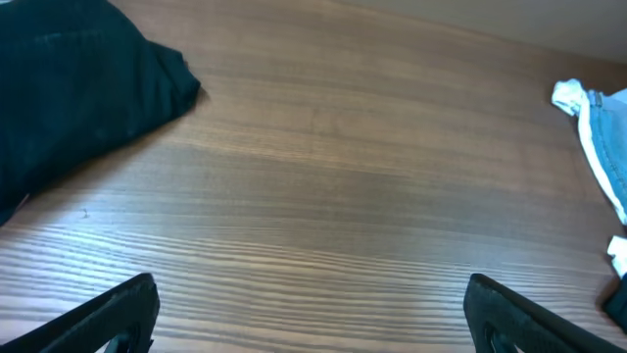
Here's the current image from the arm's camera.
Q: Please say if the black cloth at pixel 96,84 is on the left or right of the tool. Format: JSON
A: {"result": "left"}
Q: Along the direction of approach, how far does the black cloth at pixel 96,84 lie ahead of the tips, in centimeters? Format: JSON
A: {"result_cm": 31.1}
